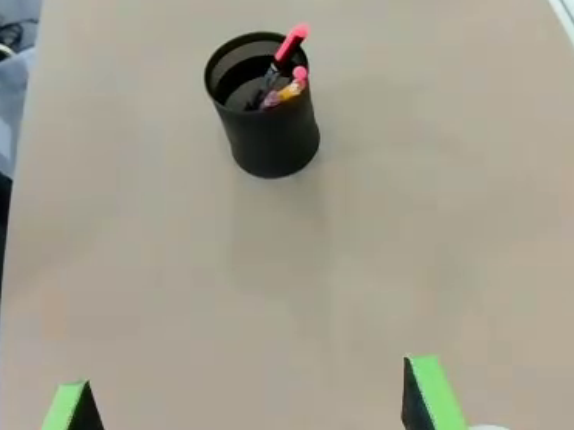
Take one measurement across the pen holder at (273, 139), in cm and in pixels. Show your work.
Physical span ≈ 12.3 cm
Edge pixels: (240, 38), (293, 172)
Span in pixels = √((293 - 240)² + (172 - 38)²) = 144 px
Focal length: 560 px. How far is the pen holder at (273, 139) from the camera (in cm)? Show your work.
Distance from the camera = focal length · physical span / span in pixels = 560 · 12.3 / 144 = 47.8 cm
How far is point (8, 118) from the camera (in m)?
1.813
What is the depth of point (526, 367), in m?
0.386
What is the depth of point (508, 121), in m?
0.471
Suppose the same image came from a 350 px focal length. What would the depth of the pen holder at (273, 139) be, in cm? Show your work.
Distance from the camera = focal length · physical span / span in pixels = 350 · 12.3 / 144 = 29.9 cm
